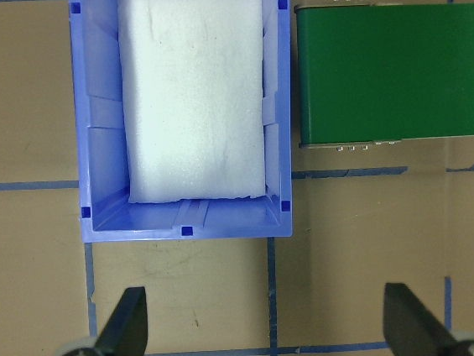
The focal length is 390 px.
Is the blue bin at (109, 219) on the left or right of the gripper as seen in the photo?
left
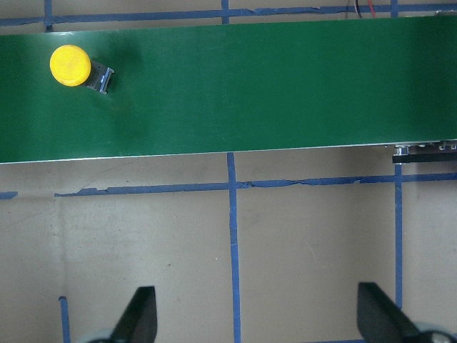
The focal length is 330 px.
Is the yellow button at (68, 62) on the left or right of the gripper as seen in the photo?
left
